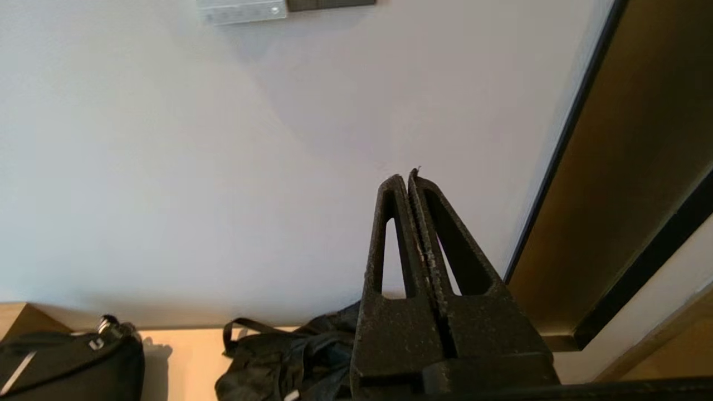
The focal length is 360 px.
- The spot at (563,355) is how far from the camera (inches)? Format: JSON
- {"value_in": 43.7}
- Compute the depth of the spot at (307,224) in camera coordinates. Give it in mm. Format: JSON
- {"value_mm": 633}
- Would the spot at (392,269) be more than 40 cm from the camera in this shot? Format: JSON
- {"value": true}
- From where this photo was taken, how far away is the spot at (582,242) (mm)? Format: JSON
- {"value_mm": 687}
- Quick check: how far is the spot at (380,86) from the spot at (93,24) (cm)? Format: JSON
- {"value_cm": 32.6}
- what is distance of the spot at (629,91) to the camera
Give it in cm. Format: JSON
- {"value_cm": 44.4}
